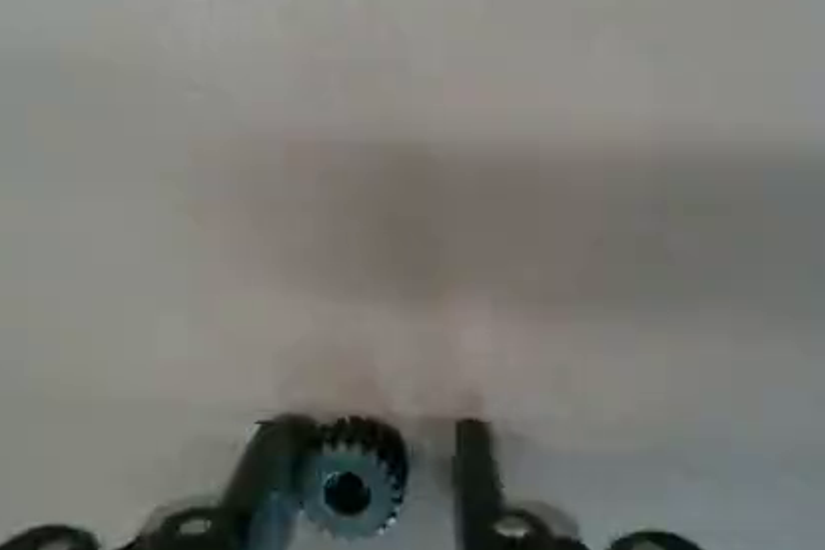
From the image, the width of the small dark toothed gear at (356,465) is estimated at 0.8 inches.
